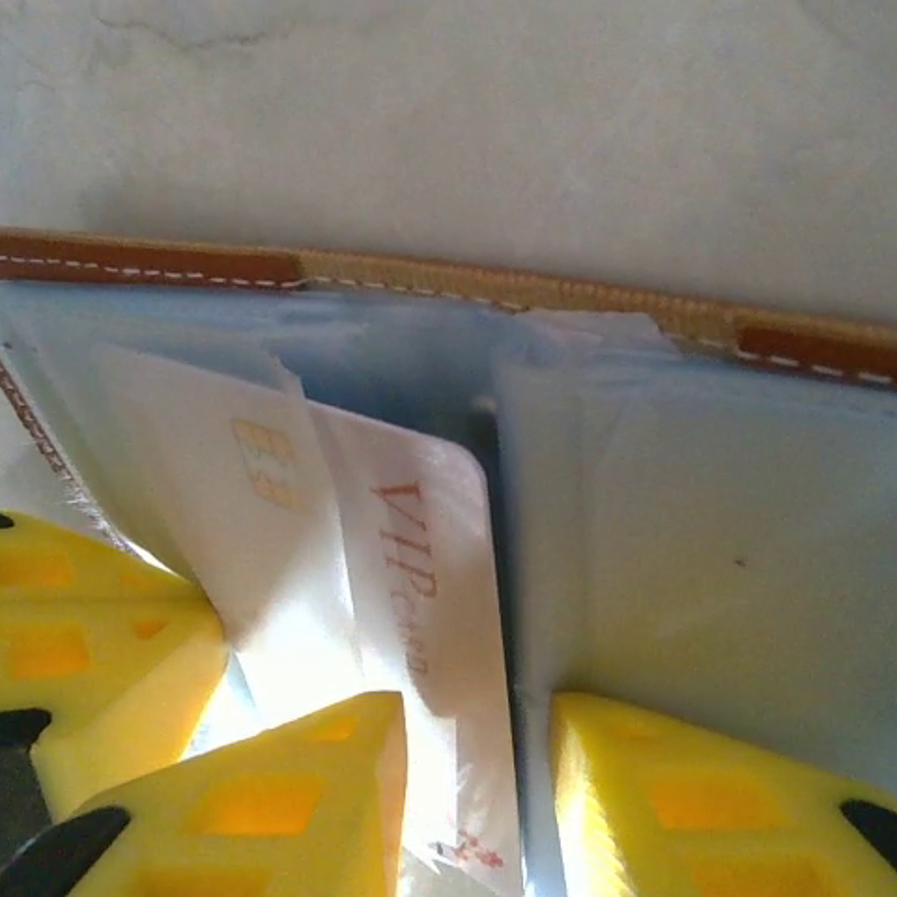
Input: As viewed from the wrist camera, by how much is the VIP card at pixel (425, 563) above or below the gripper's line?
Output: 27 mm up.
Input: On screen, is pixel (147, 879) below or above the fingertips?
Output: Below.
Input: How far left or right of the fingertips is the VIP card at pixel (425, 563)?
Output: 6 mm left.
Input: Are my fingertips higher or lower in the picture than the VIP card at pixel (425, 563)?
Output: Lower.
